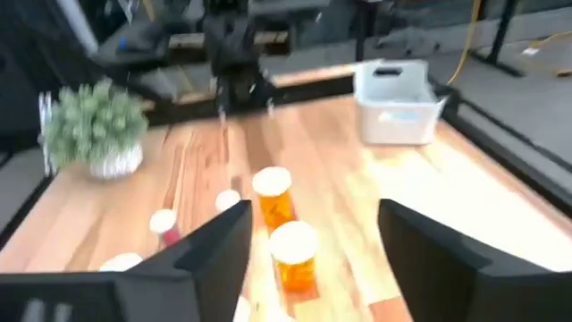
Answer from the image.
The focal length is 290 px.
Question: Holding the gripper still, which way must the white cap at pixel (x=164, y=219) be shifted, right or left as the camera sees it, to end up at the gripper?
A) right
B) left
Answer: A)

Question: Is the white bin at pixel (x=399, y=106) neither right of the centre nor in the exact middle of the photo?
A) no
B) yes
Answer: A)

